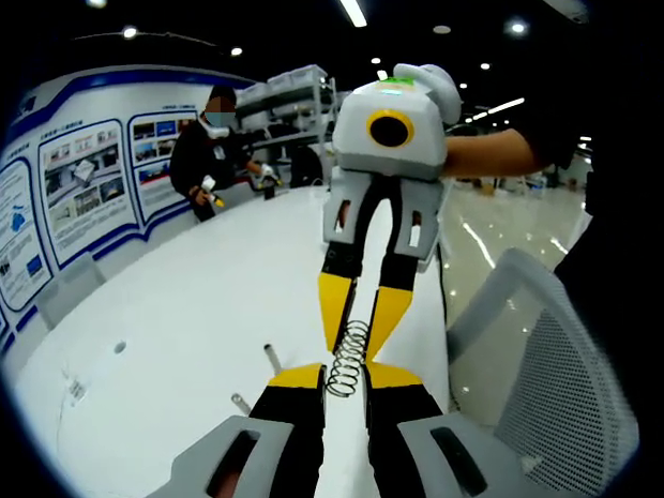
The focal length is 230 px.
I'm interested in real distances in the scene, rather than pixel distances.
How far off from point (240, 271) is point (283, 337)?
0.29m

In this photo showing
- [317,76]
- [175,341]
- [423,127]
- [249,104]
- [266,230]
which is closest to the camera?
[423,127]

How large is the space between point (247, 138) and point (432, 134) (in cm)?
245.1

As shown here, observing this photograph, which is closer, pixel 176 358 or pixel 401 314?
pixel 401 314

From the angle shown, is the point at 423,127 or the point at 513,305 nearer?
the point at 423,127

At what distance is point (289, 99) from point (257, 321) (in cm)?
262.8

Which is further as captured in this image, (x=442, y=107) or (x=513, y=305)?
(x=513, y=305)

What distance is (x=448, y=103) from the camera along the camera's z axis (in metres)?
0.11

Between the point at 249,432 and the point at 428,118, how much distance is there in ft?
0.53

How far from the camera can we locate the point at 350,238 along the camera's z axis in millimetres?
144

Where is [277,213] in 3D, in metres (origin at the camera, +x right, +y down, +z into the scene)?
(-0.263, -0.173, 1.074)

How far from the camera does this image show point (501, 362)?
0.622ft

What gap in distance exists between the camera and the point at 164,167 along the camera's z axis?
5.755 ft

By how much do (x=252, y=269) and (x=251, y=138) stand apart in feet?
6.78

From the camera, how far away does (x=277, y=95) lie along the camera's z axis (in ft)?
6.56

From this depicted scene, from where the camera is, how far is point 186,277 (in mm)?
561

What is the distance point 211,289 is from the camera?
0.49 m

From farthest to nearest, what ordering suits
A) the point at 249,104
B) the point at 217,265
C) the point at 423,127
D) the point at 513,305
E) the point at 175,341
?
1. the point at 249,104
2. the point at 217,265
3. the point at 175,341
4. the point at 513,305
5. the point at 423,127

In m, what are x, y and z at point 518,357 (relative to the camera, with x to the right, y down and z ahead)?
(0.211, 0.120, 0.168)

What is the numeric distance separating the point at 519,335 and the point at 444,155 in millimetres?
220

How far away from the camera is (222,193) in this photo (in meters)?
1.35

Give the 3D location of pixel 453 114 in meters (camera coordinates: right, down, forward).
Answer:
(0.080, -0.092, 0.116)

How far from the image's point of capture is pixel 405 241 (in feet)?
0.45
